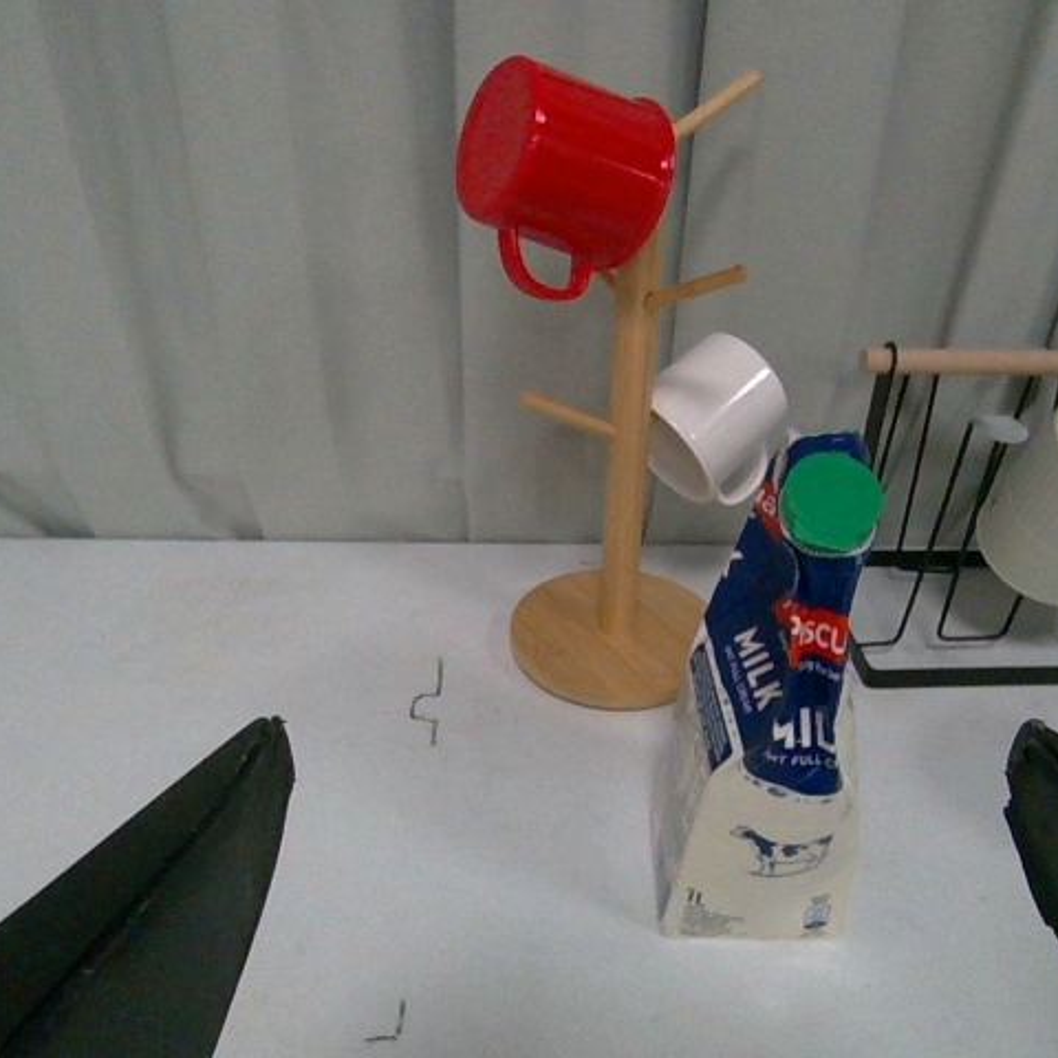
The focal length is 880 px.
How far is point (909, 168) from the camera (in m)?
0.48
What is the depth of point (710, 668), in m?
0.35
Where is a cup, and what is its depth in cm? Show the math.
Location: (717, 402)
Edges: (714, 498), (722, 333)
Size in pixels = sqrt((722 - 714)^2 + (498 - 333)^2) = 165 px
Actual size ≈ 8.9 cm
Depth = focal length * actual size / size in pixels = 880 * 8.9 / 165 = 47.5 cm
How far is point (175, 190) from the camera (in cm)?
47.1
